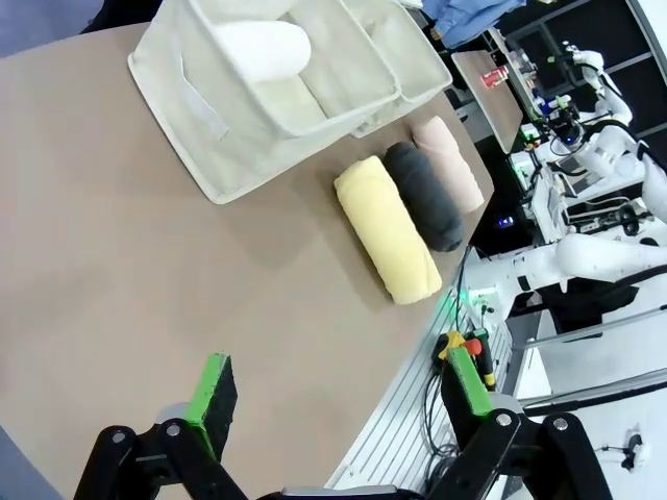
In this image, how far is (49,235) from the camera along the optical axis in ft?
0.869

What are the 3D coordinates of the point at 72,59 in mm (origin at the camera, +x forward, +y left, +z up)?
(304, 286, 217)

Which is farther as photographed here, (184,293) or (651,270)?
(651,270)

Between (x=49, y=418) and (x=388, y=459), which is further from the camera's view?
(x=388, y=459)

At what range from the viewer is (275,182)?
1.530 ft

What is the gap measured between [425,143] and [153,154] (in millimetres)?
557

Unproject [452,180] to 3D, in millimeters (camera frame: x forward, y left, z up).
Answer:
(753, -252, 159)

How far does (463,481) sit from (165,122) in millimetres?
413

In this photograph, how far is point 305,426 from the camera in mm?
396

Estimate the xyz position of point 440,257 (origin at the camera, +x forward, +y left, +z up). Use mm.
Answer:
(698, -205, -2)

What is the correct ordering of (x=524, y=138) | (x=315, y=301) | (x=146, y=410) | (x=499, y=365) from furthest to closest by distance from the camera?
(x=524, y=138), (x=499, y=365), (x=315, y=301), (x=146, y=410)

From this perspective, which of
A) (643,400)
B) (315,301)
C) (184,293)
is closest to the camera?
(184,293)

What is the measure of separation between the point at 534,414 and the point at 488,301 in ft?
1.303

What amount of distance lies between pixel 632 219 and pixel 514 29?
11.075 feet

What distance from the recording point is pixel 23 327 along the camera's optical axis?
0.230 metres

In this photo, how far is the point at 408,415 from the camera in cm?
73.2

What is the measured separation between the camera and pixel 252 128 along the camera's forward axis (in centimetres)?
31.4

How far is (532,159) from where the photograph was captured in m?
1.847

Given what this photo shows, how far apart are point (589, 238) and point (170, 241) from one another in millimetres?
913

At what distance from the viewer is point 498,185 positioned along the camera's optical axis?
1.954 metres

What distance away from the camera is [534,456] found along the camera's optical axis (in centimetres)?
8.6

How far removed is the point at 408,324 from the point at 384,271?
10.5cm
